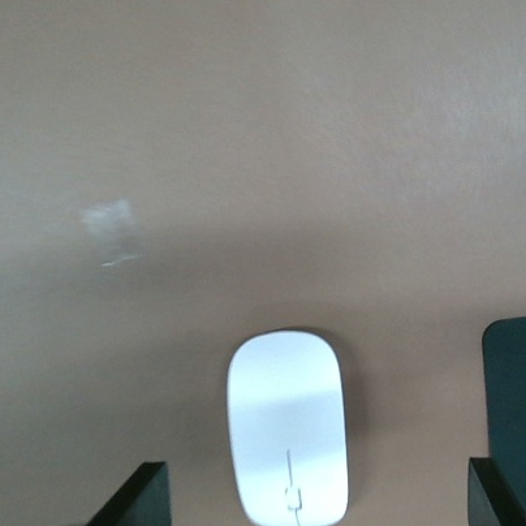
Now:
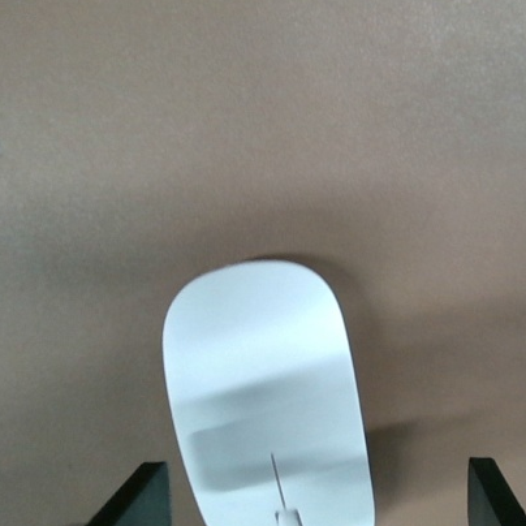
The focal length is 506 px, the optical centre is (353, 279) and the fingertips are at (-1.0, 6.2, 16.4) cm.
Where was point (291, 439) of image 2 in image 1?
[301, 441]
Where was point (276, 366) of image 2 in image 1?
[296, 394]
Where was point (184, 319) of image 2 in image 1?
[242, 363]
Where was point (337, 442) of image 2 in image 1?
[330, 445]
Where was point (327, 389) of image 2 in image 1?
[326, 412]
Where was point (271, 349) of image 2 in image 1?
[294, 385]
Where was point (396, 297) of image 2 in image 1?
[374, 358]
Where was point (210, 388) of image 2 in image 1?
[254, 404]
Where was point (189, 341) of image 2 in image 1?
[244, 376]
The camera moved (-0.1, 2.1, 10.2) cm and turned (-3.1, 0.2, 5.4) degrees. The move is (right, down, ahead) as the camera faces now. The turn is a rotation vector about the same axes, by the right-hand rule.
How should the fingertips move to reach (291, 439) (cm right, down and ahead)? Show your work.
In image 1: (301, 441)
Lens distortion: small
Without the rotation = (301, 441) rotated by (3.1, -0.2, -5.4) degrees = (314, 416)
Parallax in x = 314 - 291 = 23 px
Pixels from centre = 314 - 353 = -39 px
Depth = (focal length * move right - pixels from centre * move ahead) / parallax = (506 * (-0.1) - (-39) * 10.2) / 23 = (-50.6 - (-397.8)) / 23 = 347.2 / 23 = 15.1 cm
Right of the camera = (x - centre x) * depth / focal length = (291 - 353) * 15.1 / 506 = -1.9 cm
Down from the camera = (y - centre y) * depth / focal length = (439 - 279) * 15.1 / 506 = 4.8 cm
Offset = (right, down, depth) - fingertips = (-1.9, 4.8, 15.1) - (-1.0, 6.2, 16.4) = (-0.9, -1.4, -1.3) cm
Between the fingers? maybe
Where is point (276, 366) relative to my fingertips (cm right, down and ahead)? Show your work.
In image 1: (296, 394)
Lens distortion: small
Without the rotation = (296, 394) rotated by (3.1, -0.2, -5.4) degrees = (305, 370)
Parallax in x = 305 - 276 = 29 px
Pixels from centre = 305 - 353 = -48 px
Depth = (focal length * move right - pixels from centre * move ahead) / parallax = (506 * (-0.1) - (-48) * 10.2) / 29 = (-50.6 - (-489.6)) / 29 = 439 / 29 = 15.1 cm
Right of the camera = (x - centre x) * depth / focal length = (276 - 353) * 15.1 / 506 = -2.3 cm
Down from the camera = (y - centre y) * depth / focal length = (366 - 279) * 15.1 / 506 = 2.6 cm
Offset = (right, down, depth) - fingertips = (-2.3, 2.6, 15.1) - (-1.0, 6.2, 16.4) = (-1.3, -3.6, -1.3) cm
Between the fingers? no
